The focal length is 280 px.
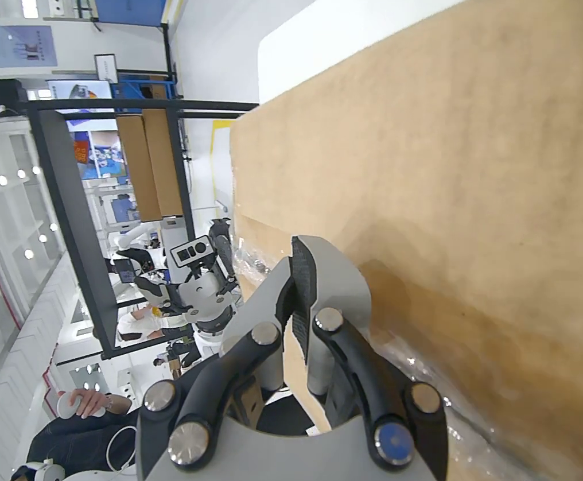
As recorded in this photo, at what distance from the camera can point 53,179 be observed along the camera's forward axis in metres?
0.703

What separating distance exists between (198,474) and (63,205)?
88.9cm

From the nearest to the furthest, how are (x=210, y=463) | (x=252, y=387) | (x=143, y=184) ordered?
(x=210, y=463) → (x=252, y=387) → (x=143, y=184)

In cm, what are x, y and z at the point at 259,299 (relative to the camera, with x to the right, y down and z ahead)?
(-1.1, 2.3, 10.2)

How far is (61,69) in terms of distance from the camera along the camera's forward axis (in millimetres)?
2755

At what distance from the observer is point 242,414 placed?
78mm

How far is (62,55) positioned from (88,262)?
316.1 cm

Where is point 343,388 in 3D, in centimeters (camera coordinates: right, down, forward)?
(1.5, 4.4, 8.0)

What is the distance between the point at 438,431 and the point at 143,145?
2.868 ft

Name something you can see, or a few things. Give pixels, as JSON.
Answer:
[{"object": "crinkled clear tape", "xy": [490, 444]}, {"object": "box", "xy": [462, 167]}]

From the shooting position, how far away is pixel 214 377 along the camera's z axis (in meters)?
0.072

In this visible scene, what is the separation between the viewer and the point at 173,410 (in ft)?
0.224

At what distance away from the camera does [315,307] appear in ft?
0.301

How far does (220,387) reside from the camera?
0.230ft

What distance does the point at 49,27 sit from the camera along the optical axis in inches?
102.64

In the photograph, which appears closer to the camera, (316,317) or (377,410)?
(377,410)

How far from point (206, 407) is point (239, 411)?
0.048 feet

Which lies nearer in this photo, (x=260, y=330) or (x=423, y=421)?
(x=423, y=421)
